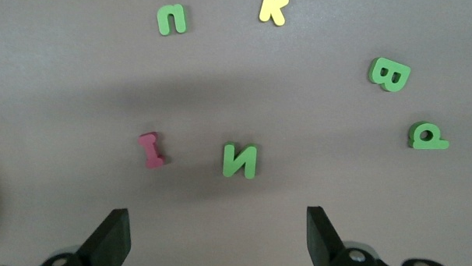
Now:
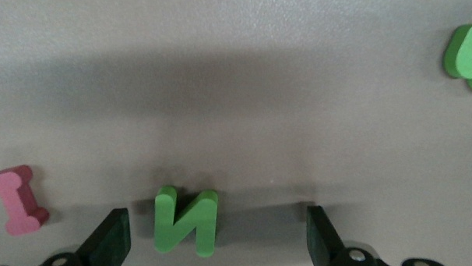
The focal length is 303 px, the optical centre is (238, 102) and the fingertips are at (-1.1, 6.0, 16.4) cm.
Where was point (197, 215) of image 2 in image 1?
[246, 155]
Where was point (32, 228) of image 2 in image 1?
[159, 165]
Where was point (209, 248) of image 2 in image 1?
[252, 174]
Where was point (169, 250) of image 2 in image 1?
[230, 175]
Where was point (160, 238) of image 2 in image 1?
[226, 168]
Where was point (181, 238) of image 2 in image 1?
[237, 168]
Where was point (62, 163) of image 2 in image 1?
[173, 130]
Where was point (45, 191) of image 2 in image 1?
[163, 146]
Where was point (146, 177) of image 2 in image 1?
[218, 137]
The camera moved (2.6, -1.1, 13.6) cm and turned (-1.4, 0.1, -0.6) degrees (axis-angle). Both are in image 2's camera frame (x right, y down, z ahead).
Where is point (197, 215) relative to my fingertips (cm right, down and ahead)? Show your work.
In image 1: (246, 155)
Lens distortion: small
Corrected for the turn = (246, 155) rotated by (1.4, -0.1, 0.6) degrees = (245, 147)
Disparity in y = 147 - 215 = -68 px
Pixels from centre = 147 - 102 = 45 px
Depth = (focal length × move down - pixels from centre × move ahead) / disparity = (303 × (-1.1) - 45 × 13.6) / (-68) = (-333.3 - 612) / (-68) = -945.3 / (-68) = 13.9 cm
Right of the camera = (x - centre x) × depth / focal length = (197 - 238) × 13.9 / 303 = -1.9 cm
Down from the camera = (y - centre y) × depth / focal length = (215 - 102) × 13.9 / 303 = 5.2 cm
From the fingertips = (right, down, depth) - fingertips = (-1.9, 5.2, 13.9) - (-1.1, 6.0, 16.4) = (-0.8, -0.8, -2.5) cm
Between the fingers? maybe
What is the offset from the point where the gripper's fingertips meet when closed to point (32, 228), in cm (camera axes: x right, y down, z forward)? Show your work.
In image 1: (159, 165)
Lens distortion: small
Corrected for the turn = (159, 165) rotated by (1.4, -0.1, 0.6) degrees = (158, 157)
Disparity in x = 158 - 32 = 126 px
Pixels from centre = 158 - 238 = -80 px
Depth = (focal length × move right - pixels from centre × move ahead) / disparity = (303 × 2.6 - (-80) × 13.6) / 126 = (787.8 - (-1088)) / 126 = 1875.8 / 126 = 14.9 cm
Right of the camera ≈ -10.3 cm
Down from the camera ≈ 6.3 cm
From the fingertips = (right, down, depth) - fingertips = (-10.3, 6.3, 14.9) - (-1.1, 6.0, 16.4) = (-9.2, 0.3, -1.5) cm
Between the fingers? no
